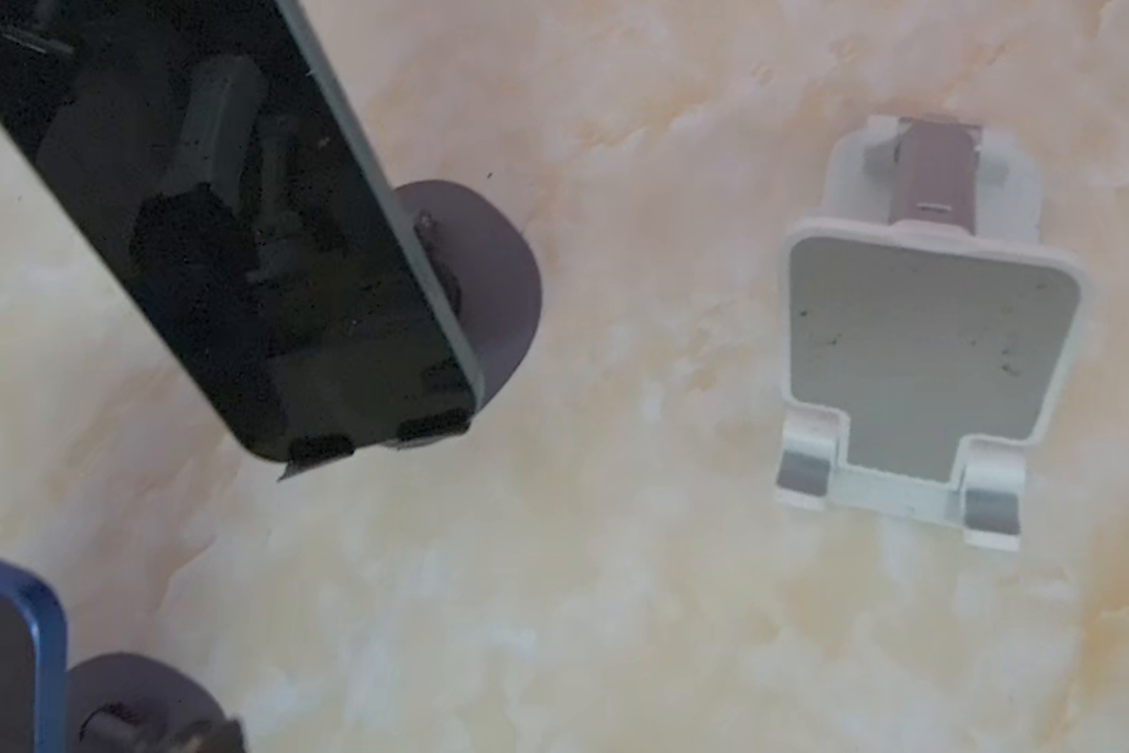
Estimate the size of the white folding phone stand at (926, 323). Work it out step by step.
Actual span ≈ 10.7 cm
Opposite edges: (885, 512), (970, 125)
Span in pixels = √((970 - 885)² + (512 - 125)²) = 396 px
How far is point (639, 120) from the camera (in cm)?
32.2
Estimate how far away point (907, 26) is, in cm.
31.5
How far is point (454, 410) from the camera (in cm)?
25.5
